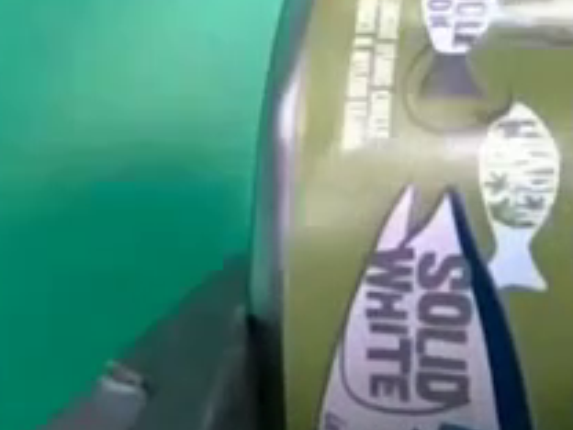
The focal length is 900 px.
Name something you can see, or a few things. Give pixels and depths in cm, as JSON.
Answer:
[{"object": "green-gold tin", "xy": [455, 216], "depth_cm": 7.9}]

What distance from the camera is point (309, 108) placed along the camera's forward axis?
84mm

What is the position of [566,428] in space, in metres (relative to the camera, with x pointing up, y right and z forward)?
(-0.019, 0.025, 0.080)

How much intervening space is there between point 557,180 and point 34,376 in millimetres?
90

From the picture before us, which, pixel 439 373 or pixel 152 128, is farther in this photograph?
pixel 152 128

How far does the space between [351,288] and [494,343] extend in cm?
1.3

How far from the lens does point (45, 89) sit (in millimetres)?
148

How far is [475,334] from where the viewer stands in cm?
8.0

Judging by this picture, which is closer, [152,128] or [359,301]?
[359,301]

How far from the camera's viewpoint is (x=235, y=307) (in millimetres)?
90

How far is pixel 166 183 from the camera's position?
0.515 feet

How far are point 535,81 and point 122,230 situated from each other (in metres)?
0.087

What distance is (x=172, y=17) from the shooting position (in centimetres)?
16.5

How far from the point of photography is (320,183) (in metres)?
0.082

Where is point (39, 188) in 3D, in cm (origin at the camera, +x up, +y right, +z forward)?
(0.4, -3.9, 14.4)

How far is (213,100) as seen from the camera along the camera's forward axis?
16.6 cm

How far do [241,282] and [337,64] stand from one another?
27 mm
